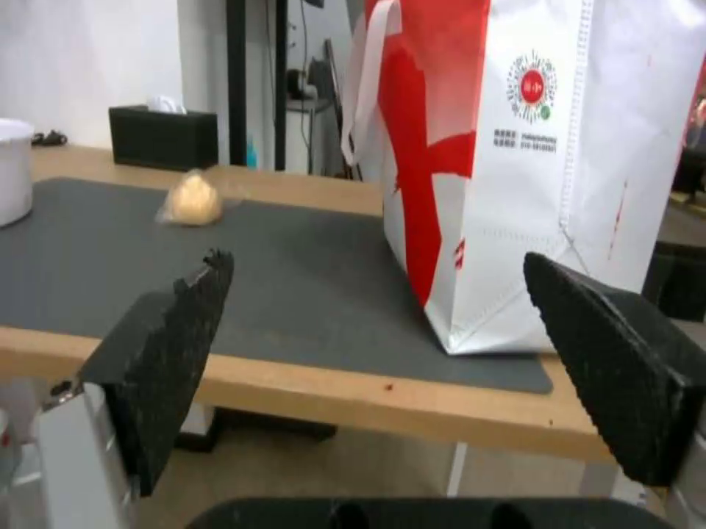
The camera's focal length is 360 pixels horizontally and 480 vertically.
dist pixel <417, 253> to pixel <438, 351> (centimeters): 8
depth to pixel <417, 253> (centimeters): 37
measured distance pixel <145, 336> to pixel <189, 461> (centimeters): 133
